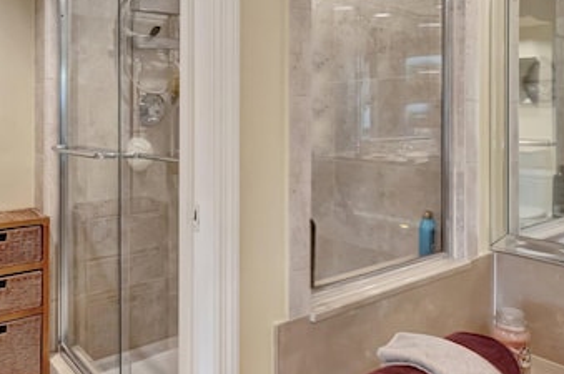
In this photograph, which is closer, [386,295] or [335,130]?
[386,295]

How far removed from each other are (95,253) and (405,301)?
4.52 feet

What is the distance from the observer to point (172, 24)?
1.60 metres

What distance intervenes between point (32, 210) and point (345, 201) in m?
1.50

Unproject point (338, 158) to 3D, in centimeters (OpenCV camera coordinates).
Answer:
(18, -10, 163)

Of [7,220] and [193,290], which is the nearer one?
[193,290]

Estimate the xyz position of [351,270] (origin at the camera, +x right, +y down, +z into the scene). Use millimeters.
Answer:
(180, 220, 1403)

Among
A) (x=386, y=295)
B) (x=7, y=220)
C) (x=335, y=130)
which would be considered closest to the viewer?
(x=386, y=295)

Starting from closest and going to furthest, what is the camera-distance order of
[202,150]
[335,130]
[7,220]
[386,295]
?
[202,150] < [386,295] < [335,130] < [7,220]

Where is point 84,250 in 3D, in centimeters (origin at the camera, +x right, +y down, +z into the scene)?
(-91, 29, 216)

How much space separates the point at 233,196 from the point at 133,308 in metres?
1.26

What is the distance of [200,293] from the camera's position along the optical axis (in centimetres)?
104

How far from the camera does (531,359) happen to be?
1.64m

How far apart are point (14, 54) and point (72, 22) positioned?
1.09ft

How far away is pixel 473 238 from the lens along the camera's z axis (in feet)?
5.22

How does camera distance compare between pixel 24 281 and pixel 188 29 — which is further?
pixel 24 281

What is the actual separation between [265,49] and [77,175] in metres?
1.45

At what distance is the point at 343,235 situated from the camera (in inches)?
60.7

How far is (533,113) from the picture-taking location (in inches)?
66.1

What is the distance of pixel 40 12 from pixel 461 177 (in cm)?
189

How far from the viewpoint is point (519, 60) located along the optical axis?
166 centimetres

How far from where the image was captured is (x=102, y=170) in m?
2.02

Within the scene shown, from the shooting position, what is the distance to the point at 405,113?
168cm
